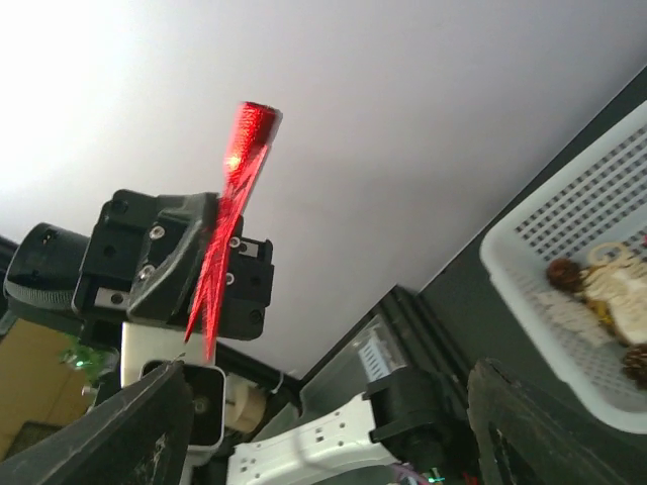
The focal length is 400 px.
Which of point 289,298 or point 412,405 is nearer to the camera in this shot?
point 412,405

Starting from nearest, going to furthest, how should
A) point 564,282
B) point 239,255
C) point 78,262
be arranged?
point 239,255 → point 78,262 → point 564,282

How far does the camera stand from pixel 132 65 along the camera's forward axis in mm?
490

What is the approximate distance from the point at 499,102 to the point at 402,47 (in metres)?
0.182

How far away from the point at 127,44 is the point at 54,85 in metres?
0.105

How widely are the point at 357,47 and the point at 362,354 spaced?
49.3 centimetres

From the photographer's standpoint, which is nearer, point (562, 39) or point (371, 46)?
point (371, 46)

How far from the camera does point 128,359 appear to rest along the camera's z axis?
0.647ft

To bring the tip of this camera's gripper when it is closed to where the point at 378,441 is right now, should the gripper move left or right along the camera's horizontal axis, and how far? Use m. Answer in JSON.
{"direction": "right", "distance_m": 0.056}

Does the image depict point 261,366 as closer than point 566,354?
No

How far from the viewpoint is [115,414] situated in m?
0.065

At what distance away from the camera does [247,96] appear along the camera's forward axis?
53.4 centimetres

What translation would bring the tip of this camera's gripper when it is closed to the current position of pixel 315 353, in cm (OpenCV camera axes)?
(-1.0, 18.3, 68.8)

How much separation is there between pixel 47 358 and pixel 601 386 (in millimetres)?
3938

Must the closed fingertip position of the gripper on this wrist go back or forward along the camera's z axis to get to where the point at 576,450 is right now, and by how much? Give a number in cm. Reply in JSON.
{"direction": "back", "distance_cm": 4.1}

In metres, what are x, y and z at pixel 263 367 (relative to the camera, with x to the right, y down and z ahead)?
(-0.107, 0.237, 0.756)

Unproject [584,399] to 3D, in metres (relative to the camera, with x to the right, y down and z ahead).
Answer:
(0.211, 0.124, 0.311)

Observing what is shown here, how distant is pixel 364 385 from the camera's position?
66.1 centimetres

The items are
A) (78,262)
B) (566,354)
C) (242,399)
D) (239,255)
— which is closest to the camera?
(239,255)

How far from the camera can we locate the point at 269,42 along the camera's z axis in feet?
1.674

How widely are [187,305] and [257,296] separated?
4.0cm

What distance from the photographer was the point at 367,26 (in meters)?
0.525

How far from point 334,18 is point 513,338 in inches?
18.72

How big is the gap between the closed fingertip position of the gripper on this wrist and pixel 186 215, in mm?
116

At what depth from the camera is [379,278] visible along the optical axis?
723 millimetres

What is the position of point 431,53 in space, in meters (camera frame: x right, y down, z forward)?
(0.158, -0.270, 0.556)

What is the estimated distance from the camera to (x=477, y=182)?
666 millimetres
